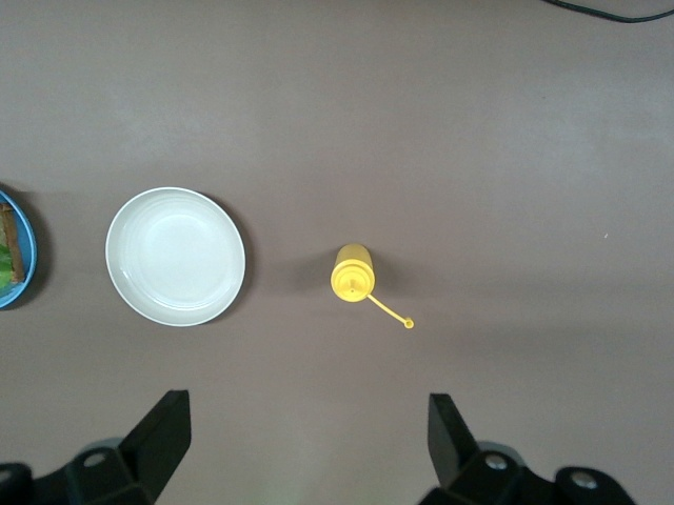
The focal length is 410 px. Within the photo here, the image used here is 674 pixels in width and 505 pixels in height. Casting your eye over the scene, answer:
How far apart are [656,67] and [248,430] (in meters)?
0.764

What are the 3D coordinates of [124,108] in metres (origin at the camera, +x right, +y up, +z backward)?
(-0.295, 0.200, -0.556)

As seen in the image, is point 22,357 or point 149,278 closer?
point 149,278

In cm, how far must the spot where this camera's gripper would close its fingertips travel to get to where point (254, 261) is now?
44.0

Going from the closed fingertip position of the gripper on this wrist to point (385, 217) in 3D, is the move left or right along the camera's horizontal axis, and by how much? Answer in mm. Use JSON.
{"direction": "right", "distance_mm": 75}

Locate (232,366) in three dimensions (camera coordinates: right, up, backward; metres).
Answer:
(-0.163, -0.171, -0.618)

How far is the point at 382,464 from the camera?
2.091 ft

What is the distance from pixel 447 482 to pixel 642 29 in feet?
2.077

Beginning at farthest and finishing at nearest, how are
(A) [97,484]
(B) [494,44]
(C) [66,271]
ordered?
(C) [66,271] > (B) [494,44] > (A) [97,484]

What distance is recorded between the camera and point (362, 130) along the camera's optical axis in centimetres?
54.7

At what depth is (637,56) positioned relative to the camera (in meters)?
0.516

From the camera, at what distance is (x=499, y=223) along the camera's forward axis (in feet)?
1.840

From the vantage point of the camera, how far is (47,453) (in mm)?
660

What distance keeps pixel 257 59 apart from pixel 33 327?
1.728ft

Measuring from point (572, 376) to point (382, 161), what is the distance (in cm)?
42.1

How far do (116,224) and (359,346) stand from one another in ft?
1.264

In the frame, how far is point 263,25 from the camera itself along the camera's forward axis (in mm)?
528

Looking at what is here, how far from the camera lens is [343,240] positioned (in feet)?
1.885

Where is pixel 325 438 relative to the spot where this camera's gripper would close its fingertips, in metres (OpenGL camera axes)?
(-0.010, -0.228, -0.469)

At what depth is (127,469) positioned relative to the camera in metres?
0.108

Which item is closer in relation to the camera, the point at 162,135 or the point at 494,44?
the point at 494,44

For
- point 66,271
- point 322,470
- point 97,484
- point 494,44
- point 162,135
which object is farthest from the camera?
point 322,470

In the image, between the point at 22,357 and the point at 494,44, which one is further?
the point at 22,357

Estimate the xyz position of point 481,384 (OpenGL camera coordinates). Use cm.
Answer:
(21.2, -19.5, -60.5)

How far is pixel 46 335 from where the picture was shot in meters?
0.623

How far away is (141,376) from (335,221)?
0.386 metres

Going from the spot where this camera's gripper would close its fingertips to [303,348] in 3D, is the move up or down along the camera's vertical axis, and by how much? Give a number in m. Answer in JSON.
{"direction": "down", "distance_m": 0.081}
